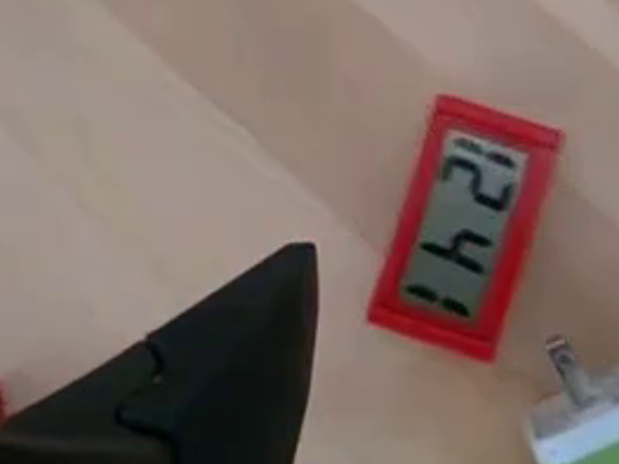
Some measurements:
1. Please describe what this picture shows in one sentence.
A small digital display in a red frame lies on a pale wooden surface, with a black gripper finger at the lower left and part of a white and green object with a metal pin at the lower right.
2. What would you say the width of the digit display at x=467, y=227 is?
0.034 metres
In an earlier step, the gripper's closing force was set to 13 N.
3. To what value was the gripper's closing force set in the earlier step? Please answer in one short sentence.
The gripper's closing force was set to 13 N.
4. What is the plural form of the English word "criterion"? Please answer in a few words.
The plural is "criteria".
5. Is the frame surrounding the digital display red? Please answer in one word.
Yes
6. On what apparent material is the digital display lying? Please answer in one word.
Wood
